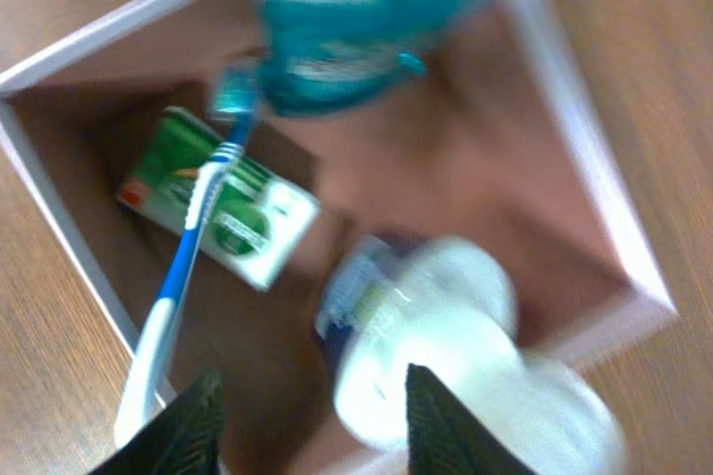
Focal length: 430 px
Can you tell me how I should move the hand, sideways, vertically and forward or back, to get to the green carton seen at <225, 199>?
Left: 39 millimeters; up: 0 millimeters; forward: 126 millimeters
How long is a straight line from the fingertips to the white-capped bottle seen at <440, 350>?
57 millimeters
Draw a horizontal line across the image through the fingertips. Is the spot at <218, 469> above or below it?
Below
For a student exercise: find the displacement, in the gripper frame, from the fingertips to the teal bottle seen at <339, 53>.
Right: 12 millimeters; up: 67 millimeters; forward: 84 millimeters
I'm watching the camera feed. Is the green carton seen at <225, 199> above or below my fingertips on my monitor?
Above
